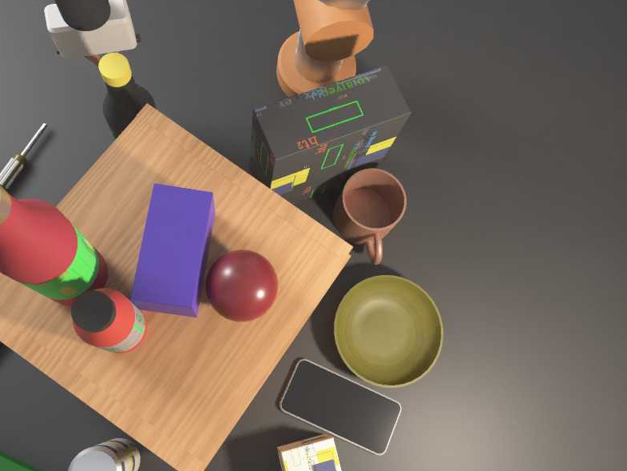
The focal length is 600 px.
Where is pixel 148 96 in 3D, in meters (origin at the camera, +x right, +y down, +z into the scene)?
(-0.192, -0.162, 0.698)

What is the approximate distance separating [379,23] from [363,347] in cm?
50.2

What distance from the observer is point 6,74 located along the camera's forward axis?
0.84m

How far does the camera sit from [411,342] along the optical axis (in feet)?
2.66

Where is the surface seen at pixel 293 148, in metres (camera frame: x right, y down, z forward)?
(-0.022, -0.095, 0.651)

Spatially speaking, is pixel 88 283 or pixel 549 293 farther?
pixel 549 293

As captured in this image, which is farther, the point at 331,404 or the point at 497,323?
the point at 497,323

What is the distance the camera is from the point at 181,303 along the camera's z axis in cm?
51.1

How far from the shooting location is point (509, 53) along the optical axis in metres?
0.95

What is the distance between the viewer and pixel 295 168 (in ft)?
2.29

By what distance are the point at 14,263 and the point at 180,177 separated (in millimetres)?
221

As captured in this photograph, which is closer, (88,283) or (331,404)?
(88,283)

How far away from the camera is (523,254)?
86.9cm

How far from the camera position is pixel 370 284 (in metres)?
0.80

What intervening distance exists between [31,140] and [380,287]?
511 millimetres

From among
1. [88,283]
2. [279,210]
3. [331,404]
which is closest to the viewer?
[88,283]

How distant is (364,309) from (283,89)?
34.1 cm

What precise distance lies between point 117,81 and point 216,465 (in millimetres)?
469

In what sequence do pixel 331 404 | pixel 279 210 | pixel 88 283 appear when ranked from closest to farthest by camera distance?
pixel 88 283 → pixel 279 210 → pixel 331 404

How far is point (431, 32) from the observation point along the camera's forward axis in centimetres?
94.7

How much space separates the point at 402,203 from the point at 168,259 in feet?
1.22

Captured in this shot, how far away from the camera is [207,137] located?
33.62 inches

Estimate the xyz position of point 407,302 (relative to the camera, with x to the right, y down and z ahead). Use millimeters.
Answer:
(128, 91, 817)
